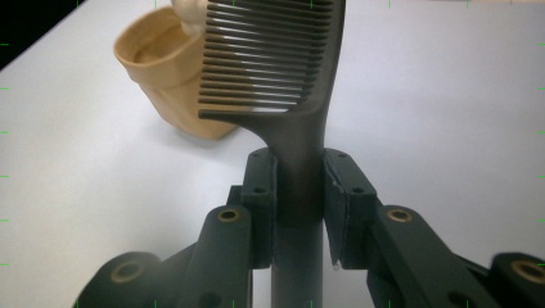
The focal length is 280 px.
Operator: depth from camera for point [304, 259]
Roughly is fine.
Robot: Point [304, 259] sits about 9 centimeters away.
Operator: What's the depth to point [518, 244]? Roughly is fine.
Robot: The camera is 14 centimeters from point [518, 244].
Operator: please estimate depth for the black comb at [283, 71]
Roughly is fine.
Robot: 9 centimeters or so.
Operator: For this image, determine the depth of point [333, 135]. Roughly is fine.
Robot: 20 centimeters or so.
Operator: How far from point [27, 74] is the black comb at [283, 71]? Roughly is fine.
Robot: My estimate is 46 centimeters.
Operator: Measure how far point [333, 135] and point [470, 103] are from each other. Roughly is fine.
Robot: Around 9 centimeters, point to point.
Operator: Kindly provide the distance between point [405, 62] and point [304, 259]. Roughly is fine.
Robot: That's roughly 19 centimeters.
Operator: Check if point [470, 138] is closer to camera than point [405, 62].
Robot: Yep
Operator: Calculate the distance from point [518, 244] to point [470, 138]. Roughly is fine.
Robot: Just about 6 centimeters.
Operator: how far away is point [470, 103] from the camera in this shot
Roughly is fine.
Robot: Around 18 centimeters.
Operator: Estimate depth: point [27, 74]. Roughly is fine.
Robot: Estimated at 38 centimeters.
